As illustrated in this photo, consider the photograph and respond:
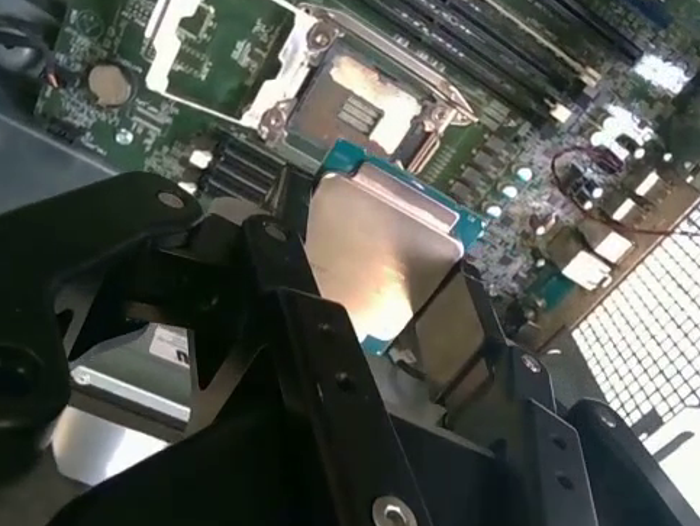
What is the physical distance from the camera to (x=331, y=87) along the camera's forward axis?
28.7cm

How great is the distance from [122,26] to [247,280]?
23.1 centimetres

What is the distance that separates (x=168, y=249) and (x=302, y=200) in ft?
0.134

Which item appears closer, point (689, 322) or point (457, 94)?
point (689, 322)

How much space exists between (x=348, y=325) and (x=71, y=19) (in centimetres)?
25.9

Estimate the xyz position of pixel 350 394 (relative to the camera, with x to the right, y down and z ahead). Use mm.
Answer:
(0, 18, 77)

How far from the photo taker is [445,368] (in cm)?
13.3

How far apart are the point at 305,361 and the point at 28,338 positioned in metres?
0.034

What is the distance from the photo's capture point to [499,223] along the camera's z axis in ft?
1.085

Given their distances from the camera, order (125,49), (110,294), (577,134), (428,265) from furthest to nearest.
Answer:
(577,134)
(125,49)
(428,265)
(110,294)

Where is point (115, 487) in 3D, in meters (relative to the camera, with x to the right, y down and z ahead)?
(-0.025, 0.024, 0.061)

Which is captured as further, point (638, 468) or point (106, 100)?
point (106, 100)

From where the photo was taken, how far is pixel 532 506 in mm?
75

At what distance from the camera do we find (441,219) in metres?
0.141

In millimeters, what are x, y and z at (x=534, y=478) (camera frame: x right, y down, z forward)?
(26, 30, 79)

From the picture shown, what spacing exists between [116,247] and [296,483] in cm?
4.5

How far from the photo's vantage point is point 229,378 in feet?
0.308

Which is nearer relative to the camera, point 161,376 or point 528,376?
point 528,376

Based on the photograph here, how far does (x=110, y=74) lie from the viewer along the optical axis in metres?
0.282

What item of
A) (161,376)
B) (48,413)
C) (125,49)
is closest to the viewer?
(48,413)

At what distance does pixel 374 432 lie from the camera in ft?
0.238

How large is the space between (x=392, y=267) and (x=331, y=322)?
0.195ft

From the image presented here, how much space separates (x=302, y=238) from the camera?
0.402 ft
